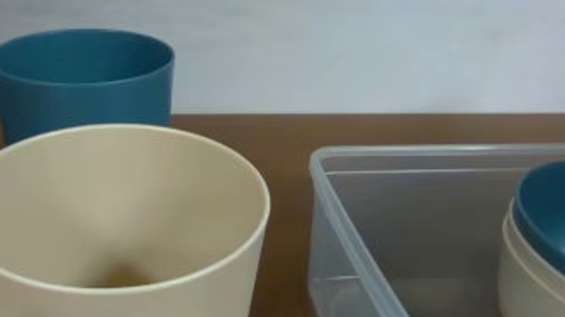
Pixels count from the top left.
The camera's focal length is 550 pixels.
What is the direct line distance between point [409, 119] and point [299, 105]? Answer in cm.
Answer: 13.5 centimetres
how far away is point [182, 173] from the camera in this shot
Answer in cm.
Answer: 19.5 centimetres
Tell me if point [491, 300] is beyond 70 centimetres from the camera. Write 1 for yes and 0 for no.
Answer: 0
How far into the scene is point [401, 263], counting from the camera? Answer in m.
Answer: 0.394 metres
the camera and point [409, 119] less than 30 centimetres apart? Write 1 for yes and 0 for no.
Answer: 0
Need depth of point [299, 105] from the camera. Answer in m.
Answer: 0.675 metres
